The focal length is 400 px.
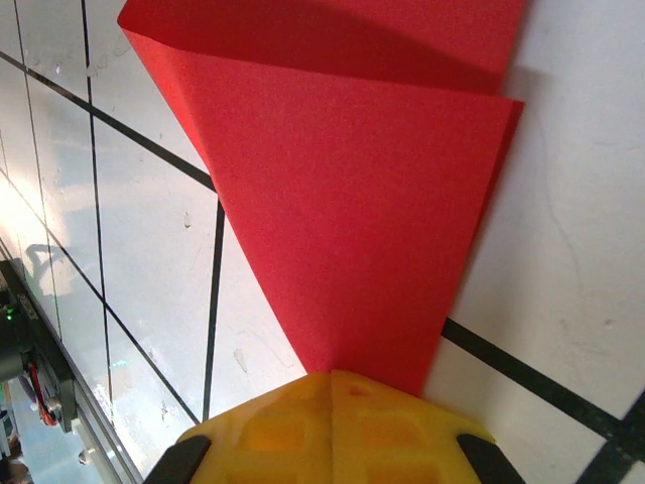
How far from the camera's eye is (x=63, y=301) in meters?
0.276

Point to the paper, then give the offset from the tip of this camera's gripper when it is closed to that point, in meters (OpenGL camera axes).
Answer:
[352, 201], offset (0.004, 0.043, 0.019)

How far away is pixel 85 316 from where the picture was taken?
24.4cm

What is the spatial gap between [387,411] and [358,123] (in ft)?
0.168

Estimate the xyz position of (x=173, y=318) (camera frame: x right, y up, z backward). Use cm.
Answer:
(-5.7, -2.7, -15.2)

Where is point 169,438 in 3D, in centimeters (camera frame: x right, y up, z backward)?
(-7.1, -8.9, -18.3)

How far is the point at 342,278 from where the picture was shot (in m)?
0.081

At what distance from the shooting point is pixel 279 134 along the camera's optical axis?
0.264 ft

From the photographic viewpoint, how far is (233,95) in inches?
3.40

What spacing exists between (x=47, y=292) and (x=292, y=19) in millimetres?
326

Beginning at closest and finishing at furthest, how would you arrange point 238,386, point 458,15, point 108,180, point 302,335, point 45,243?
point 458,15 → point 302,335 → point 238,386 → point 108,180 → point 45,243

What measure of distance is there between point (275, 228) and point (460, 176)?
43mm

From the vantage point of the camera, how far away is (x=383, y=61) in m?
0.065

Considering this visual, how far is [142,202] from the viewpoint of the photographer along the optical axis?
0.493 feet

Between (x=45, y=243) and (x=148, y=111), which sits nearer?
(x=148, y=111)

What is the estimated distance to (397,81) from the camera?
64 millimetres

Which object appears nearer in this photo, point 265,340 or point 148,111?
point 265,340

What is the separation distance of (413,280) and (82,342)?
269 mm
